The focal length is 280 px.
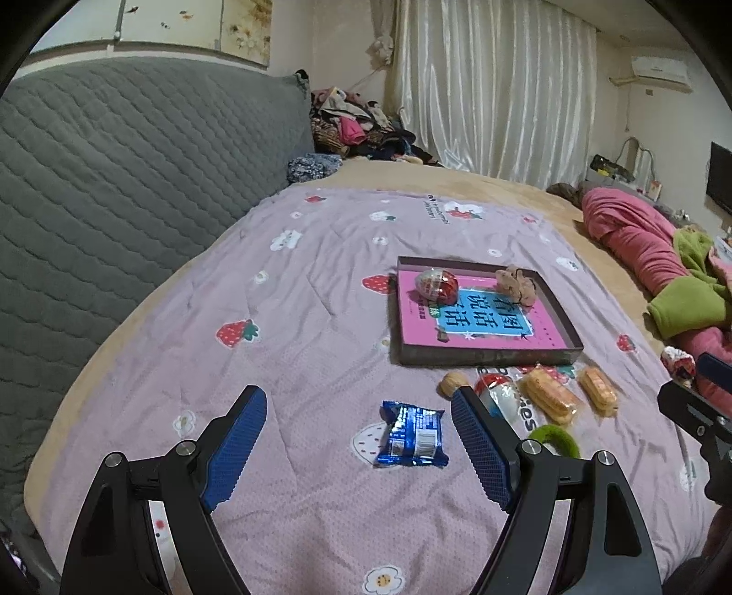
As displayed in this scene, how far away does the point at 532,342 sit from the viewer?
396 mm

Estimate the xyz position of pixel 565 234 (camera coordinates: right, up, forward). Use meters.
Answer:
(0.743, 0.288, 0.803)

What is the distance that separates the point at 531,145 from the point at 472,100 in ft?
2.544

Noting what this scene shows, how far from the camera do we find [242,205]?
32.42 inches

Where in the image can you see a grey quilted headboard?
[115,183]

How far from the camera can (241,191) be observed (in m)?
0.812

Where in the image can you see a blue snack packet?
[412,434]

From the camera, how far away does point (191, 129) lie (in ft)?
1.732

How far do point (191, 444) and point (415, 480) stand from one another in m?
0.234

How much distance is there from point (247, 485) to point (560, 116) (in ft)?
11.280

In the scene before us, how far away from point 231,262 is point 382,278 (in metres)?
0.308

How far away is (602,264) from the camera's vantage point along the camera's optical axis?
2.120 feet

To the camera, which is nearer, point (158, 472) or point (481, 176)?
point (158, 472)

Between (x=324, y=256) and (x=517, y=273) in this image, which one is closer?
(x=517, y=273)

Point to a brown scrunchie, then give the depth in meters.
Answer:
(516,285), 0.434 meters

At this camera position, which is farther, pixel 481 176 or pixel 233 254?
pixel 481 176

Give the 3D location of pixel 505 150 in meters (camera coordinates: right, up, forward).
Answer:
(1.390, 1.578, 2.140)

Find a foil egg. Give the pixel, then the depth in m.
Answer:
[437, 285], 0.444 m

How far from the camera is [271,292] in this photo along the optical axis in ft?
1.524

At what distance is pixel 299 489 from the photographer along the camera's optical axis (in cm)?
22.5

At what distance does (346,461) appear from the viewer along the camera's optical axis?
0.253 m
